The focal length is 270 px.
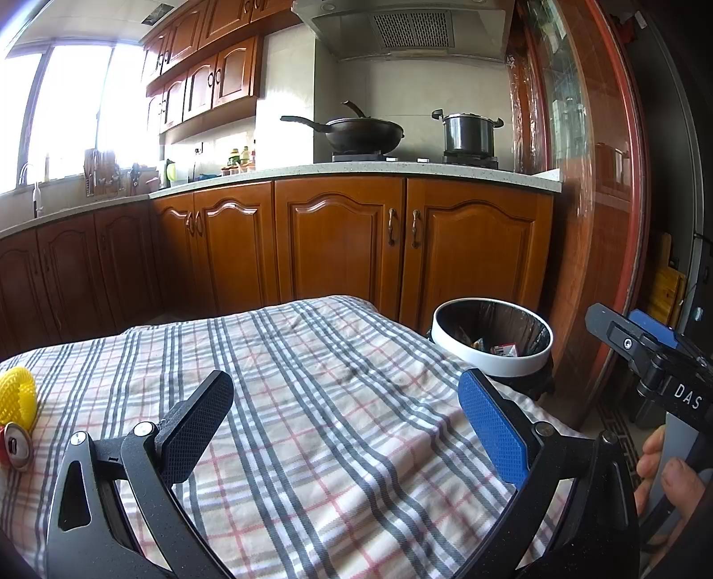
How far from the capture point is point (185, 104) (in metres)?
1.236

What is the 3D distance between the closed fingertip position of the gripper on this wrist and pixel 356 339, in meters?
0.270

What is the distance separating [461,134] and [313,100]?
676 millimetres

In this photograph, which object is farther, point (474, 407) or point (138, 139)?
point (138, 139)

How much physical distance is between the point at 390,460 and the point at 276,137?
1.354m

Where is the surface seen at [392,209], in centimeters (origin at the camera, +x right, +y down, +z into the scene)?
(14.7, -24.5, 78.3)

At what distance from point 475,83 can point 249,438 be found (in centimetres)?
154.7

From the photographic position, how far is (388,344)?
36.9cm

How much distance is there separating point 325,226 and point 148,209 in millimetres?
1107

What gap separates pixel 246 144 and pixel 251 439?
173.6cm

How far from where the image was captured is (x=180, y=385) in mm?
281

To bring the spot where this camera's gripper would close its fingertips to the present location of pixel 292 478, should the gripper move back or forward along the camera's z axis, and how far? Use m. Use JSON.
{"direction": "forward", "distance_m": 0.054}

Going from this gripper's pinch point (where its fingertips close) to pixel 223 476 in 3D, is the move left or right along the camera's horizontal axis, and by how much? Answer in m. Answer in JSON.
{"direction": "left", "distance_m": 0.100}

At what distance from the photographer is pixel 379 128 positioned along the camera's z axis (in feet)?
2.926

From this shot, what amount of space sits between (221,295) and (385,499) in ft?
3.880

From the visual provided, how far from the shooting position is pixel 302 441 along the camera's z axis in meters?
0.225

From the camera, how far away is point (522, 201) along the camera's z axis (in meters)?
0.629

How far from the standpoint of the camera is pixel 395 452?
0.197m

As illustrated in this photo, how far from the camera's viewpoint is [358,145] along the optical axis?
0.942m

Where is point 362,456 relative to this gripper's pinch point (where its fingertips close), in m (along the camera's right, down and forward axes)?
(0.017, 0.107, 0.076)

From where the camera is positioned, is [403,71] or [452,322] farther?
[403,71]

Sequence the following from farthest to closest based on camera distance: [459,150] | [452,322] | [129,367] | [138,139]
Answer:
[138,139]
[459,150]
[452,322]
[129,367]

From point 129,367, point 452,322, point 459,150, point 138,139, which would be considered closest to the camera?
point 129,367

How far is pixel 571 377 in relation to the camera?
0.552m

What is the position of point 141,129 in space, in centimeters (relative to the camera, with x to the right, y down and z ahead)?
(-159.8, -129.0, 143.8)

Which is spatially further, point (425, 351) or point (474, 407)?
point (425, 351)

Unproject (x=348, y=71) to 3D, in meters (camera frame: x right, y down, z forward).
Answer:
(0.029, -1.189, 1.128)
